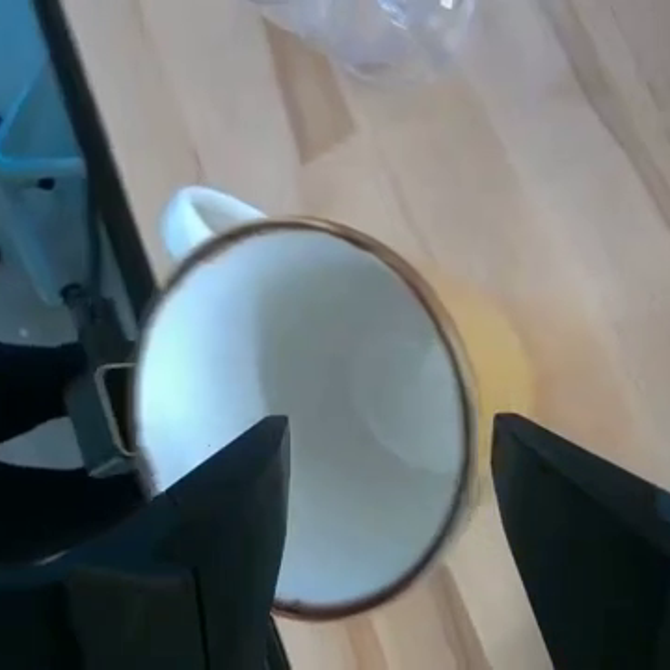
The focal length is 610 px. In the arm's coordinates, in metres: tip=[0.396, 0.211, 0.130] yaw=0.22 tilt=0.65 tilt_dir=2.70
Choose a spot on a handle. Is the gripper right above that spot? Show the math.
Handle: at (203, 213)
Where the gripper would land: (554, 392)
Error right in the picture ≈ -0.076 m
Error up in the picture ≈ 0.055 m
Picture right, in the arm's axes = (cos(yaw), sin(yaw)) = (cos(0.22), sin(0.22)) = (0.976, 0.218)
Picture up, in the arm's axes = (-sin(yaw), cos(yaw)) = (-0.218, 0.976)
Move = error right × picture right + error up × picture up = -0.076 × (0.976, 0.218) + 0.055 × (-0.218, 0.976) = (-0.086, 0.037) m
Goal = tip + move = (0.396, 0.211) + (-0.086, 0.037) = (0.310, 0.248) m
Distance to move = √((-0.086)² + 0.037²) = 0.094 m
Lined up (within 0.02 m)? 0.094 ≥ 0.02, so no
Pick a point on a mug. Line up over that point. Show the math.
Mug: at (265, 291)
Where the gripper would land: (554, 392)
Error right in the picture ≈ -0.060 m
Error up in the picture ≈ 0.032 m
Picture right, in the arm's axes = (cos(yaw), sin(yaw)) = (cos(0.22), sin(0.22)) = (0.976, 0.218)
Picture up, in the arm's axes = (-sin(yaw), cos(yaw)) = (-0.218, 0.976)
Move = error right × picture right + error up × picture up = -0.060 × (0.976, 0.218) + 0.032 × (-0.218, 0.976) = (-0.066, 0.018) m
Goal = tip + move = (0.396, 0.211) + (-0.066, 0.018) = (0.330, 0.229) m
Distance to move = √((-0.066)² + 0.018²) = 0.068 m
Lined up before moving (within 0.02 m)? 0.068 ≥ 0.02, so no
